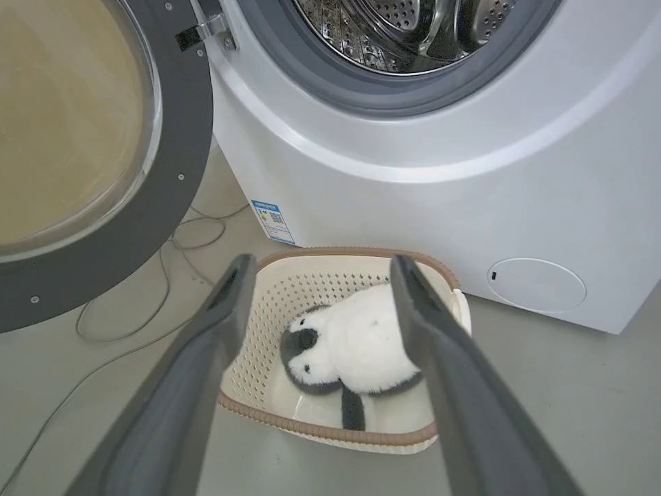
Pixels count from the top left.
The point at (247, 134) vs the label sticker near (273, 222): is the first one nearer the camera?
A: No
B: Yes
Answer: B: Yes
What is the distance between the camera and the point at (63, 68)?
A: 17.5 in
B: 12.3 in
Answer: B: 12.3 in
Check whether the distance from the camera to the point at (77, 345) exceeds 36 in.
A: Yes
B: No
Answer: B: No
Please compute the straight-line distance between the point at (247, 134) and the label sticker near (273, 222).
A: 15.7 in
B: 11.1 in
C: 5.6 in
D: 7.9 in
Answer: D: 7.9 in
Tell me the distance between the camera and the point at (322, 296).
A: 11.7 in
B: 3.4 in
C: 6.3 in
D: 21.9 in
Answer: D: 21.9 in
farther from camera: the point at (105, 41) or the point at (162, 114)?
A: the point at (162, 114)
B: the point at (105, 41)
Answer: A: the point at (162, 114)
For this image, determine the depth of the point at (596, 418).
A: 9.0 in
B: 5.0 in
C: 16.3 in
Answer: C: 16.3 in
